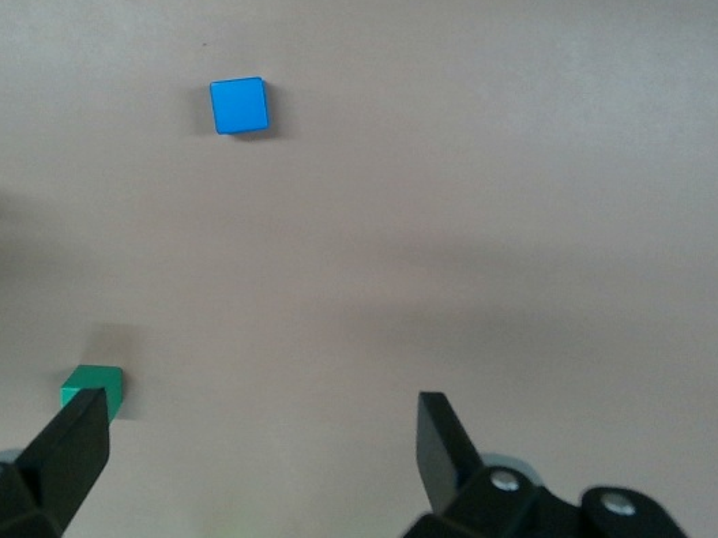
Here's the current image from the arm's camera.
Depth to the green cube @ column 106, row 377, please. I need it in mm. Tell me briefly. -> Looks like 579mm.
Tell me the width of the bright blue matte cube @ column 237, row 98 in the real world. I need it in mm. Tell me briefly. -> It measures about 52mm.
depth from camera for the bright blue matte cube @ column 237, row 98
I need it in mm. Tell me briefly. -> Roughly 499mm from the viewpoint.
